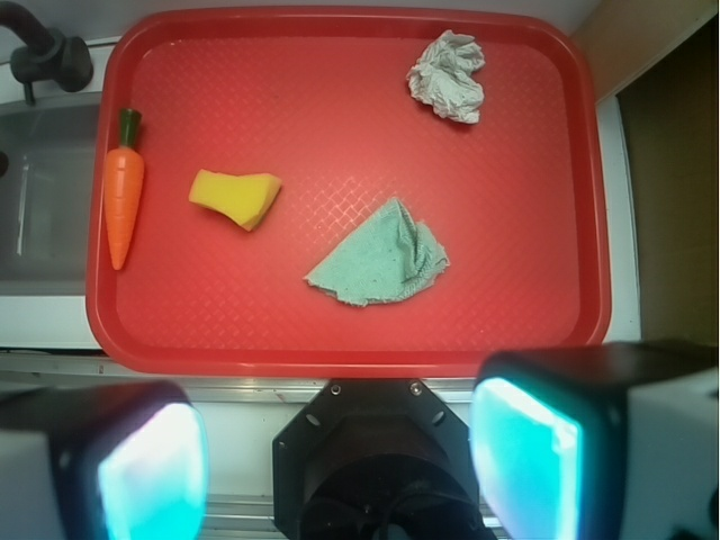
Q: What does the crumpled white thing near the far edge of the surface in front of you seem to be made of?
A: It seems to be made of thin paper, like a tissue or napkin.
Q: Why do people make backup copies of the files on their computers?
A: Backups let them recover their files if the originals are lost, damaged or deleted.
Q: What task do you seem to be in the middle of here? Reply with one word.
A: Tidying
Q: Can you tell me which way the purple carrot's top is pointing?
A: The carrot is orange rather than purple, and its green top points toward the top of the image.
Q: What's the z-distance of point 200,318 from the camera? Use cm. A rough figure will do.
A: Estimated at 29 cm.
